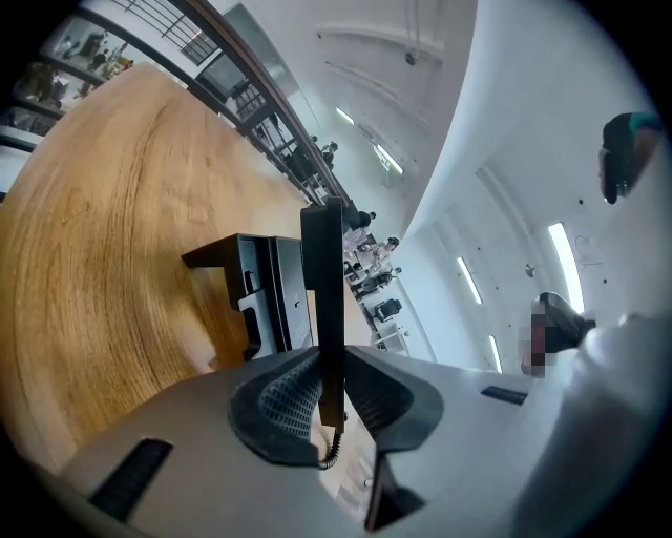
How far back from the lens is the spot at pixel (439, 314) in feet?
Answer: 12.7
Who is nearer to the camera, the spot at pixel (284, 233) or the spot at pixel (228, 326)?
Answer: spot at pixel (228, 326)
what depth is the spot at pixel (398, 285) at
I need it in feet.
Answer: 14.0
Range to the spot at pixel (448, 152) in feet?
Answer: 4.1
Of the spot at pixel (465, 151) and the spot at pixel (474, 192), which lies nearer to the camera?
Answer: spot at pixel (465, 151)
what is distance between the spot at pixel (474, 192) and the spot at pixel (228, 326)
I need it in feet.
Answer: 11.9
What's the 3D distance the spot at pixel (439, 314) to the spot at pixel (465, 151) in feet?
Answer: 12.9
